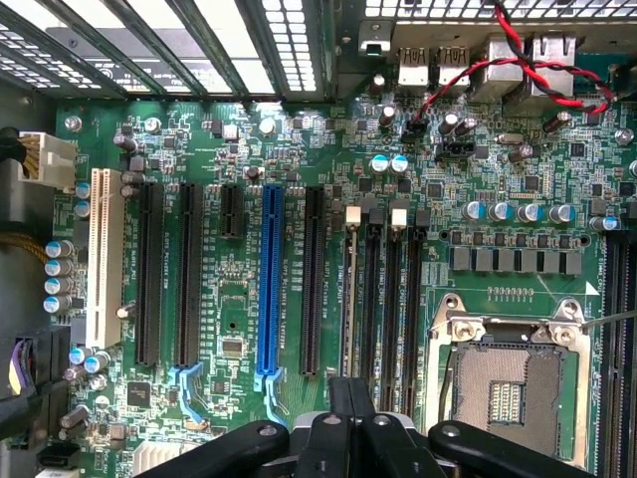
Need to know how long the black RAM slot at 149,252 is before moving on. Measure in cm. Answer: Around 8.8 centimetres.
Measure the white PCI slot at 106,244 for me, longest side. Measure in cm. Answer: Around 8.4 centimetres.
